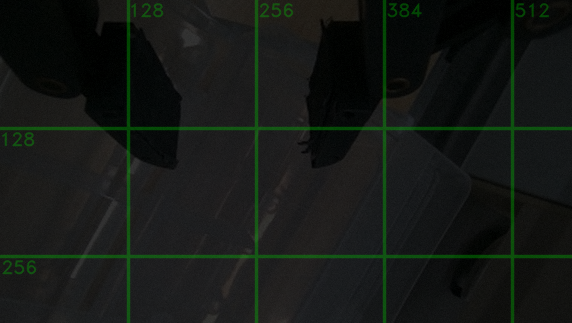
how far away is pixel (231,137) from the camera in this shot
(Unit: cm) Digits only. 32.7
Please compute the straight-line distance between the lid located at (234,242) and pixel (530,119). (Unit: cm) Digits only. 128.2
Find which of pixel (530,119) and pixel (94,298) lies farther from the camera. pixel (530,119)
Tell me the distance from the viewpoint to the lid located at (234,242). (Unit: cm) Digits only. 36.1
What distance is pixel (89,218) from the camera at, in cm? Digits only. 28.7
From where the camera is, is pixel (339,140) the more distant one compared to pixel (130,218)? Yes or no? No.
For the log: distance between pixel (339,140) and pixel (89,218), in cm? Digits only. 28.1
